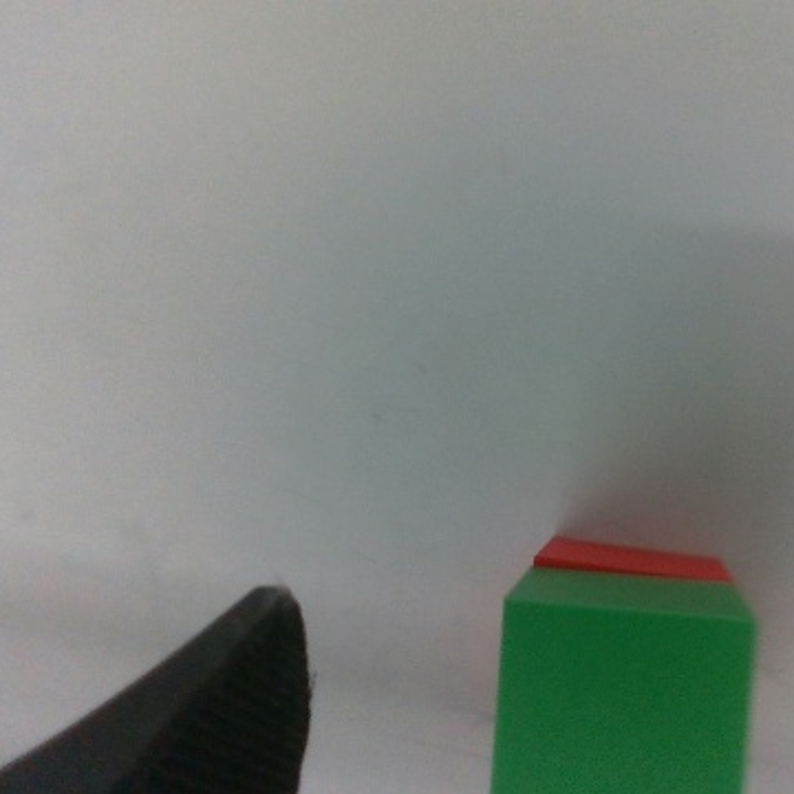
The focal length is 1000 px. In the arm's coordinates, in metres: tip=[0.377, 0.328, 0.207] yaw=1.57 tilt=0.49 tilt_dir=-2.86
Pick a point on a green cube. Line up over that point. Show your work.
Green cube: at (627, 647)
Where the gripper would land: (629, 598)
Gap right in the image ≈ 0.000 m
Gap up in the image ≈ -0.009 m
Image right, in the arm's axes = (cos(yaw), sin(yaw)) = (cos(1.57), sin(1.57)) = (0.001, 1.000)
Image up, in the arm's axes = (-sin(yaw), cos(yaw)) = (-1.000, 0.001)
Move = gap right * image right + gap up * image up = 0.000 * (0.001, 1.000) + (-0.009) * (-1.000, 0.001) = (0.009, 0.000) m
Goal = tip + move = (0.377, 0.328) + (0.009, 0.000) = (0.386, 0.328) m
Length of the move = sqrt(0.009^2 + 0.000^2) = 0.009 m
Already lined up (within 0.02 m)? 0.009 < 0.02, so yes
